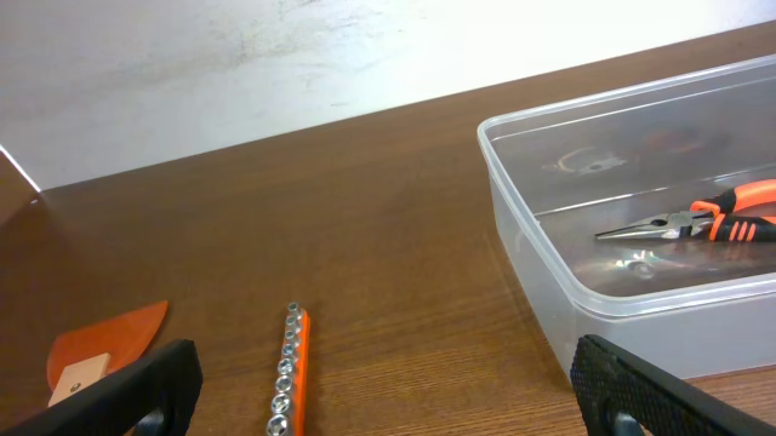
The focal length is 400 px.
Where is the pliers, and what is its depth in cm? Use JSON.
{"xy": [709, 218], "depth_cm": 29.2}
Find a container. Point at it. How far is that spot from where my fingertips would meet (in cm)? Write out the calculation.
Where the fingertips would meet: pixel (386, 358), depth ~ 9.5 cm
Container: pixel (604, 159), depth ~ 31.9 cm
Ahead = object depth - fingertip depth = 31.9 - 9.5 = 22.4 cm
Right of the fingertips ~ 17.5 cm
Down from the fingertips ~ -8.2 cm
Total distance = sqrt(ahead**2 + right**2 + down**2) = sqrt(22.4**2 + 17.5**2 + (-8.2)**2) = 29.6 cm
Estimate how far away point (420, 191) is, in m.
0.42
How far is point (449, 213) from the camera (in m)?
0.39
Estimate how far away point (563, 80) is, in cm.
56.6
